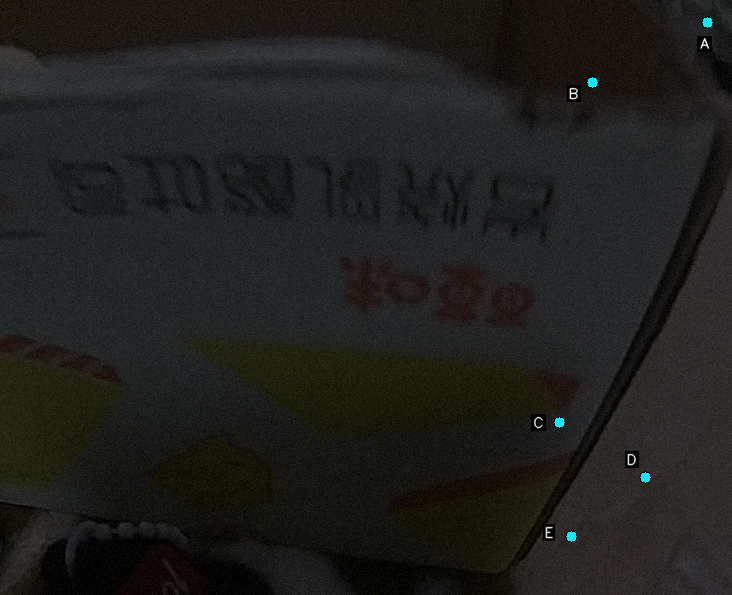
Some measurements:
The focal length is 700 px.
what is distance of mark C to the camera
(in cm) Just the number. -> 10.3
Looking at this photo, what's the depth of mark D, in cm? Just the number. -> 16.9
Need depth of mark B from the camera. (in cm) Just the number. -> 11.5
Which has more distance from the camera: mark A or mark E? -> mark A
